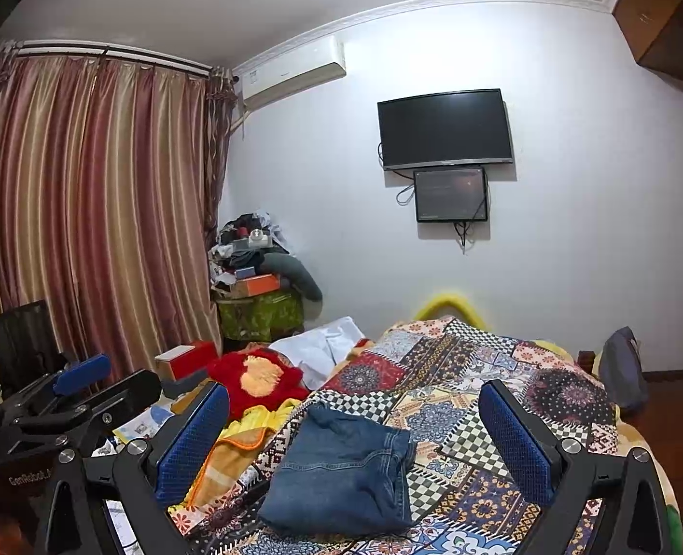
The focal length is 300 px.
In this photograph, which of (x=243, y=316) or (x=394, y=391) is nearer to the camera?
(x=394, y=391)

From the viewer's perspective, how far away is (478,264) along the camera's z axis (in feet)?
5.124

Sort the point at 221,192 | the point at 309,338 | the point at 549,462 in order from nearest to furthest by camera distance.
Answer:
the point at 549,462, the point at 309,338, the point at 221,192

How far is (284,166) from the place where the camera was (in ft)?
6.743

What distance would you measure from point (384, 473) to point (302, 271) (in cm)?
165.7

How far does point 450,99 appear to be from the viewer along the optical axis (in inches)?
54.63

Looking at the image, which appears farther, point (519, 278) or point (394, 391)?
point (519, 278)

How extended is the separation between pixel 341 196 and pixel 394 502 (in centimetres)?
179.2

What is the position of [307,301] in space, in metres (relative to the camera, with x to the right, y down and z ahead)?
(-0.250, 0.177, 2.155)

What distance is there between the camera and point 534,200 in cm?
133.7

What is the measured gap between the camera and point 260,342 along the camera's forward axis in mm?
1797

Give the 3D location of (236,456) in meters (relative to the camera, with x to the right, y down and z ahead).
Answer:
(-0.207, 0.339, 0.470)

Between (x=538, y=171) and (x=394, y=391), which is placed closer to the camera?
(x=394, y=391)

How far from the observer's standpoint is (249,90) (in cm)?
193.0

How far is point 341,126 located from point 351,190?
460 millimetres

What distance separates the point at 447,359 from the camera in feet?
2.642

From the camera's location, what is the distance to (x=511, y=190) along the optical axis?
54.70 inches

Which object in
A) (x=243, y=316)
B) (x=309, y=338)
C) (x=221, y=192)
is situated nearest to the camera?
(x=309, y=338)

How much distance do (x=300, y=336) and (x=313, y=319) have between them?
0.921 meters

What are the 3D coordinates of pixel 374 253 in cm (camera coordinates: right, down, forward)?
(20.8, -15.1, 185.6)

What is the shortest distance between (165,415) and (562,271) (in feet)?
6.557

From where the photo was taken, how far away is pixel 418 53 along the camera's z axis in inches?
56.83

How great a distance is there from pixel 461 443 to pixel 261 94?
2.432 m
